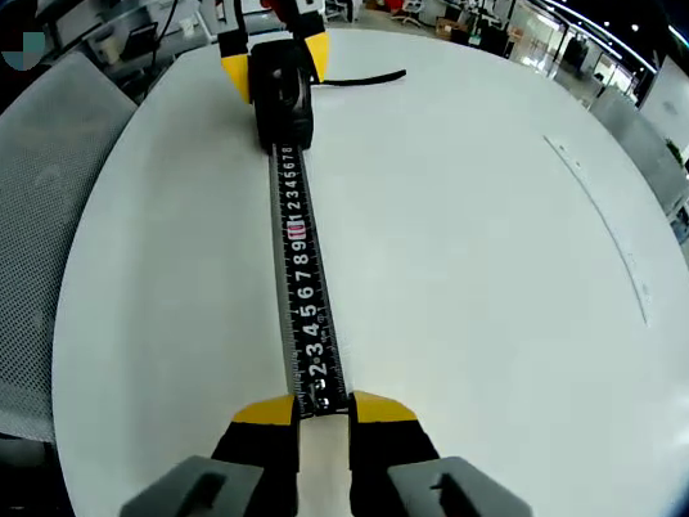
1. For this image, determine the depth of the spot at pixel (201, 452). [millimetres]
102 millimetres
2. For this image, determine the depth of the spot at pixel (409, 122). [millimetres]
250 millimetres
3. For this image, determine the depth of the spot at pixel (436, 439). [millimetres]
117 millimetres
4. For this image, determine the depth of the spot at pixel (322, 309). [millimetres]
132 millimetres
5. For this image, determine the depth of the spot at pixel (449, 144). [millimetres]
238 millimetres
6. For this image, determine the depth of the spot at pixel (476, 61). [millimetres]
441 millimetres
